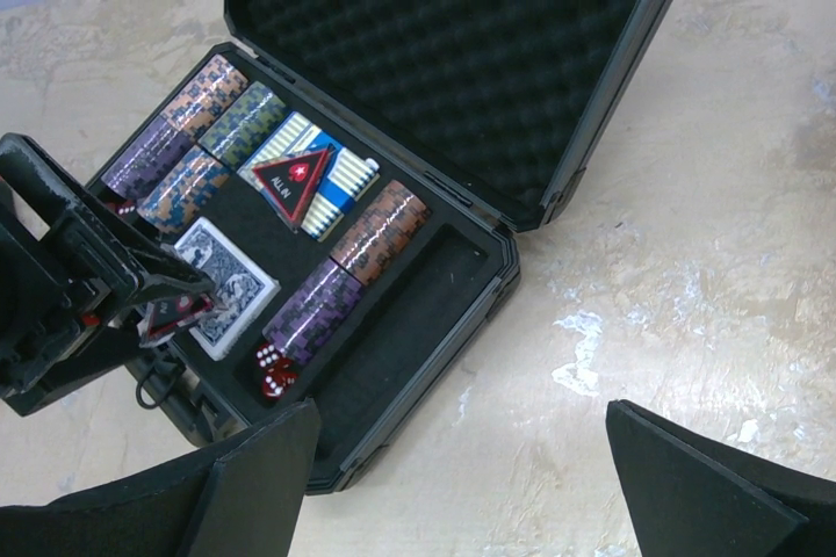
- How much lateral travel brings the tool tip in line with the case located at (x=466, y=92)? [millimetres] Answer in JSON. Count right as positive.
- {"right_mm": 3}
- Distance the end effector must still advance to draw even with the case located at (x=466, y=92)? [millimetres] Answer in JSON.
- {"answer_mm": 251}
